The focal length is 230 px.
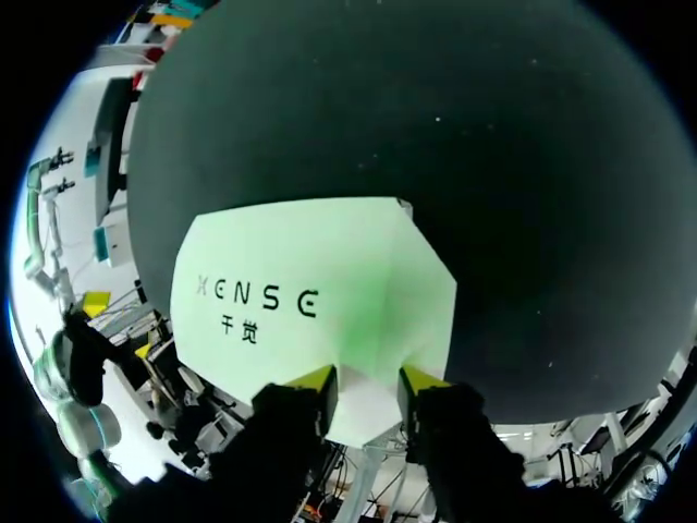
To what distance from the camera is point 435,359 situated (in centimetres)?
11.3

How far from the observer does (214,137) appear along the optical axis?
183 mm

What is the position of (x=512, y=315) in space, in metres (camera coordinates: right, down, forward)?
(0.116, 0.029, 0.150)

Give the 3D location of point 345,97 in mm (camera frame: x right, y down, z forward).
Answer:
(-14, -139, 135)

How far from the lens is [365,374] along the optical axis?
0.108 meters

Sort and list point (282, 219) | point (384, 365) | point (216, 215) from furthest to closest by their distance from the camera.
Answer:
point (216, 215)
point (282, 219)
point (384, 365)

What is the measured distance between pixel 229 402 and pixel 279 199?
303.6 centimetres

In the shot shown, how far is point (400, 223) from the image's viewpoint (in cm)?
11.5

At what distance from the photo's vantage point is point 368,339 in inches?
4.27

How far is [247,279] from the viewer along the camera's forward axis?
5.39 inches

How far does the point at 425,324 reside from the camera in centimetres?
11.2

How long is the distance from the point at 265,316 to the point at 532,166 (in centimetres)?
20.3

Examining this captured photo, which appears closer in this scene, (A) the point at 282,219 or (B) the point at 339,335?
(B) the point at 339,335

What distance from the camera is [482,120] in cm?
11.2

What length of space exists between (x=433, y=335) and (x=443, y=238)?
0.071 meters

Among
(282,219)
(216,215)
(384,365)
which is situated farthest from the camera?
(216,215)

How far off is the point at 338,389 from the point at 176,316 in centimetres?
18.1

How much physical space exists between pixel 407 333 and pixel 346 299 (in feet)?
0.115

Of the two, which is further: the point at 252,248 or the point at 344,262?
the point at 252,248

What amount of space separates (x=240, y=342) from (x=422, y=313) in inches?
4.65

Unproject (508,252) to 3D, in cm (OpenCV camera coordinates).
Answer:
(10.2, -1.9, 13.8)

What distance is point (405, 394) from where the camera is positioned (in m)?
0.086
